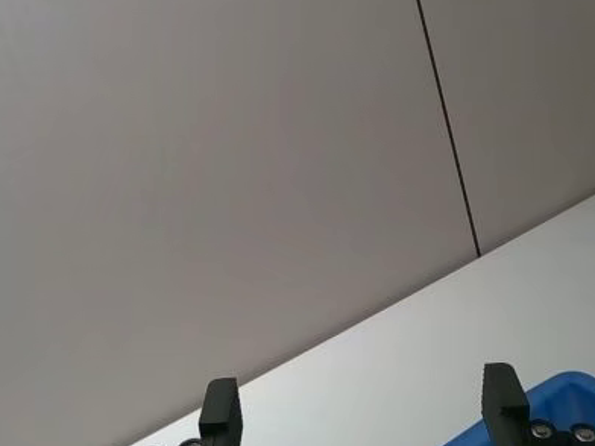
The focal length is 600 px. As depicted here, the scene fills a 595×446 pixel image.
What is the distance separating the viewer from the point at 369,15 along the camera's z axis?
543 mm

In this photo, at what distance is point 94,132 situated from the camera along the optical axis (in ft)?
1.561

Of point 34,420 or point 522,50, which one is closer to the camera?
point 34,420

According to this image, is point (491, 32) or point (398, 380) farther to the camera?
point (491, 32)

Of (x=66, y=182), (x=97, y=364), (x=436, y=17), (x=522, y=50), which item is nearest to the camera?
(x=66, y=182)

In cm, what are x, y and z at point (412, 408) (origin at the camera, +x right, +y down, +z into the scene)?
(8.8, 14.2, 46.3)

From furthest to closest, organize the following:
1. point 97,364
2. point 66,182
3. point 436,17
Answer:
point 436,17 > point 97,364 > point 66,182

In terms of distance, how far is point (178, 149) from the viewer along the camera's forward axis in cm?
50.3

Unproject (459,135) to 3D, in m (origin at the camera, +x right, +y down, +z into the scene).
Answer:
(0.168, -0.091, 0.609)

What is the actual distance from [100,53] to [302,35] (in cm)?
17.1

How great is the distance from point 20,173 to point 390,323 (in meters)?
0.348

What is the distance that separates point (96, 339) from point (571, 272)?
1.421 ft

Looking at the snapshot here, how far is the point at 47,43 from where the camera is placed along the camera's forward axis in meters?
0.450

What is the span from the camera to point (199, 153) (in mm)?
511

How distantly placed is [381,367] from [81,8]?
0.379m

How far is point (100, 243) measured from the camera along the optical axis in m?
0.495

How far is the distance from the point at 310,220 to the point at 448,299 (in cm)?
15.8

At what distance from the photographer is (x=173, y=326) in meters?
0.533

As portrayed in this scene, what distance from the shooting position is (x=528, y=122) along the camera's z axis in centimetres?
63.8

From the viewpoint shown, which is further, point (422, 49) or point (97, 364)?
point (422, 49)

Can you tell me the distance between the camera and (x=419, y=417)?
451mm

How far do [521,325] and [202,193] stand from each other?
0.298 meters

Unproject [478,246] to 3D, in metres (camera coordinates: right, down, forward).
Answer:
(0.199, 0.026, 0.650)
